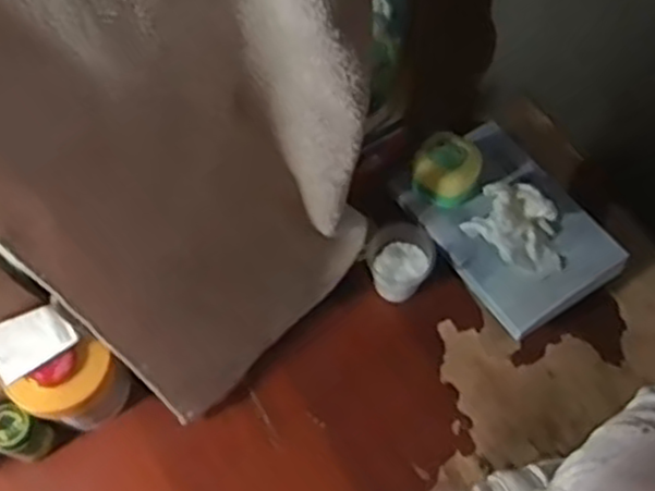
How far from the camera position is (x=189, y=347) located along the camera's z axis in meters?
0.673

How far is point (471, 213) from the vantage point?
790 mm

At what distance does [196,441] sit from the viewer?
2.421 ft

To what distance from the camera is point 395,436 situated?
2.446 ft

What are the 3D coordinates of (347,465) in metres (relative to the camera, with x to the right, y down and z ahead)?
(0.018, 0.205, 0.732)

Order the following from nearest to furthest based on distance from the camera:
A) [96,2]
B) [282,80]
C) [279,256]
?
[96,2] → [282,80] → [279,256]

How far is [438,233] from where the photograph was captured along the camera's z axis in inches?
31.25

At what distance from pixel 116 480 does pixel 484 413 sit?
0.351m

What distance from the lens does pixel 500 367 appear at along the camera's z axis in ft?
2.535

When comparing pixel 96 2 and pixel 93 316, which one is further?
pixel 93 316

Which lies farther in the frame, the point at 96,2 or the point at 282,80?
the point at 282,80

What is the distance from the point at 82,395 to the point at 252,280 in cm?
17.6

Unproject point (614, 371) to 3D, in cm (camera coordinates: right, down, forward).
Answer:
(28.2, 12.5, 76.8)

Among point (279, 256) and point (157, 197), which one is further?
point (279, 256)

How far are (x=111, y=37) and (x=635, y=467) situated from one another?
34.2cm

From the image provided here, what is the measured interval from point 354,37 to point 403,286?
0.324 metres

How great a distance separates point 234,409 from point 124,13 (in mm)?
430

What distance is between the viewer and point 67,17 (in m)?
0.416

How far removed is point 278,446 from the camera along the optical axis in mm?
738

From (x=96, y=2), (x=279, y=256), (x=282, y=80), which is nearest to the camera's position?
(x=96, y=2)

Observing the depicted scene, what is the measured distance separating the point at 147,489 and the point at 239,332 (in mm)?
169

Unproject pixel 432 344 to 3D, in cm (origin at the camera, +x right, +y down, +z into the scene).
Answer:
(10.5, 9.9, 78.3)

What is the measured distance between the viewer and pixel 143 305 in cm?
62.1
